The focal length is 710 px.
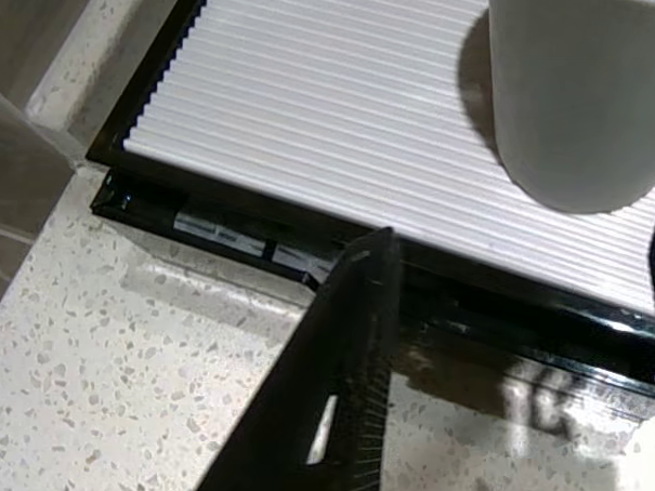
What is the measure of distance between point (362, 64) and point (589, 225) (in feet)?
0.327

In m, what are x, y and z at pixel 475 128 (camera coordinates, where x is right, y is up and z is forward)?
(0.051, 0.040, 0.237)

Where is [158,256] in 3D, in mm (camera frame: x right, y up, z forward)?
(-70, -5, 320)

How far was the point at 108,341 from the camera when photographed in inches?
12.40

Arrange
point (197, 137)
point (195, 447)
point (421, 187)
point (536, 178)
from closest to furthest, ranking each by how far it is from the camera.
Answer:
point (536, 178), point (421, 187), point (197, 137), point (195, 447)

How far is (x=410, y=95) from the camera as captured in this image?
0.247 m

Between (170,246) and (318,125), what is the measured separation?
0.072m

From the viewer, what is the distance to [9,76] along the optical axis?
0.982ft

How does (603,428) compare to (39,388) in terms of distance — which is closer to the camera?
(603,428)

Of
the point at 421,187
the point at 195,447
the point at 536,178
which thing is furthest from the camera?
the point at 195,447

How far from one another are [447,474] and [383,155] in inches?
4.91

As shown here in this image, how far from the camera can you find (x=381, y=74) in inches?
9.95

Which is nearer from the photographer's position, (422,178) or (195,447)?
(422,178)

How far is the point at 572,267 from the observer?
212 millimetres

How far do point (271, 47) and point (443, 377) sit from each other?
0.464 feet

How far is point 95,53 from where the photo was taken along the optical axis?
319mm

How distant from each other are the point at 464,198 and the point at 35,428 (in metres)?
0.202

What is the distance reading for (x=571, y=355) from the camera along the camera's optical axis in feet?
0.704

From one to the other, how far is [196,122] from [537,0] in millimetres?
151

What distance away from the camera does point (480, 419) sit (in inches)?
10.59

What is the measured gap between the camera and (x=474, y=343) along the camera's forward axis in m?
0.229

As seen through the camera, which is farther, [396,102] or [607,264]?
[396,102]

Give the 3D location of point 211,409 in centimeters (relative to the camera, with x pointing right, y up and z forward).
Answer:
(-4.5, -6.7, 29.5)
